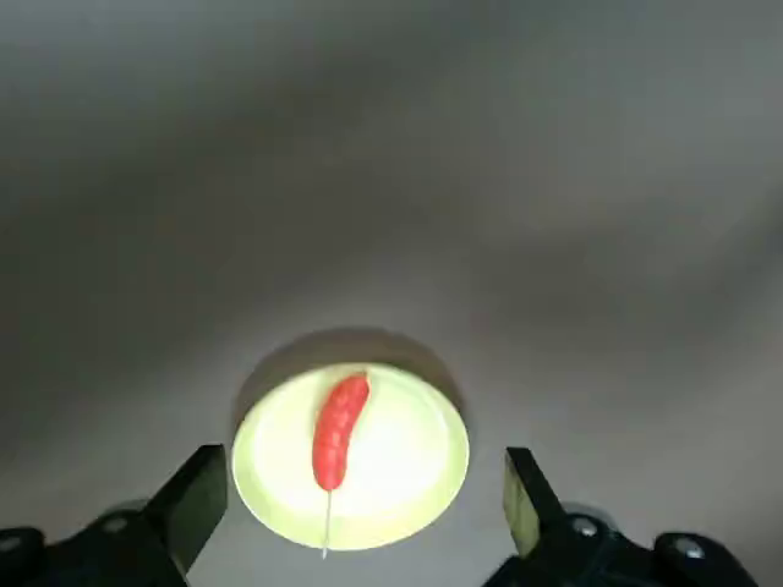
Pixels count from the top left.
- What's the z-distance of the round pale-yellow plate from the camera? Measure in inches.
- 16.1 inches
- What's the z-distance of the small red-orange sausage from the camera? Measure in inches.
- 14.6 inches
- How much is the width of the small red-orange sausage? Measure in inches.
- 1.2 inches
- The small red-orange sausage @ (339, 432) from the round pale-yellow plate @ (416, 460), distance? Measure in inches.
- 3.2 inches
